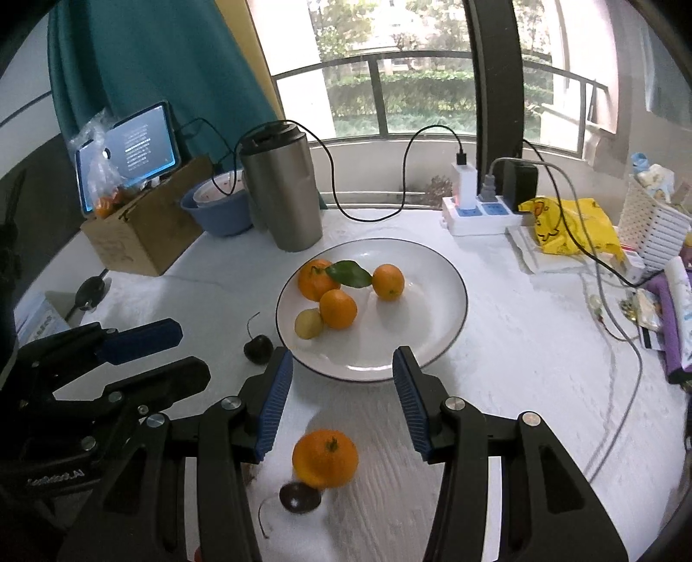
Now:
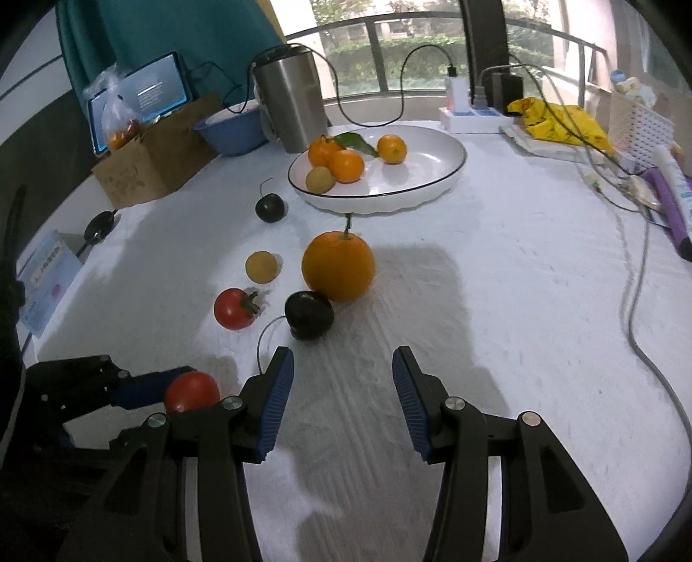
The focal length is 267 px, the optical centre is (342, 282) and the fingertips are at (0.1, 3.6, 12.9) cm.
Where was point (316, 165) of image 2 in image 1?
[307, 297]
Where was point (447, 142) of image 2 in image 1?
[449, 275]
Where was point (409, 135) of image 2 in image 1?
[408, 258]
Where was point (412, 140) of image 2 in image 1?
[411, 266]
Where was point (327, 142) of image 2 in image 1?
[319, 273]
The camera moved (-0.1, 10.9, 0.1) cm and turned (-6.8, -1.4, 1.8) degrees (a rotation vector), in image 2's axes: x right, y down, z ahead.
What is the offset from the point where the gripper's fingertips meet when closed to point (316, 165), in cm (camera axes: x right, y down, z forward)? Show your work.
Match in image 1: (307, 297)
Lens distortion: too large to triangulate
Depth ≈ 26.7 cm
Right of the camera ≈ -2.7 cm
Down from the camera ≈ -12.6 cm
Offset = (right, down, depth) - fingertips = (-2.7, -12.6, 26.7) - (0.1, 3.6, 12.9) = (-2.8, -16.2, 13.8) cm
Between the fingers? no
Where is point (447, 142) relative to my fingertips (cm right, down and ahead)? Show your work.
Match in image 1: (449, 275)
Lens distortion: too large to triangulate
Depth ≈ 23.8 cm
Right of the camera ≈ 11.1 cm
Down from the camera ≈ -14.8 cm
Offset = (right, down, depth) - fingertips = (11.1, -14.8, 23.8) - (0.1, 3.6, 12.9) = (11.0, -18.4, 10.9) cm
Between the fingers? no
